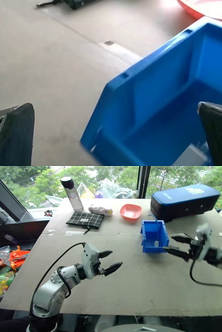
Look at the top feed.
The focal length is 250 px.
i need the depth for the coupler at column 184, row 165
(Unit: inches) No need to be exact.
8 in
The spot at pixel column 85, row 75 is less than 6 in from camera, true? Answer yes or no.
No
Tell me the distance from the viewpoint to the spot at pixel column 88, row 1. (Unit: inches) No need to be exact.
19 in
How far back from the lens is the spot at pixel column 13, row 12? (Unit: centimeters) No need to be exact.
52 cm
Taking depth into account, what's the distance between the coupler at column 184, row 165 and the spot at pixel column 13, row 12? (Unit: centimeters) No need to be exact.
46 cm
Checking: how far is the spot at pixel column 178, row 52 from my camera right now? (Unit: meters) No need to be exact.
0.25 m
